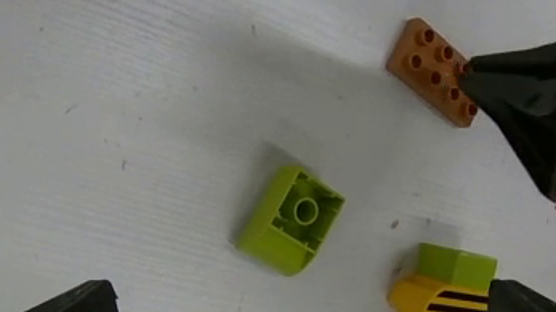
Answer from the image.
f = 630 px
### The lime plastic brick at (287, 229) closer than 7.6 cm to the fingertips? Answer yes or no.
no

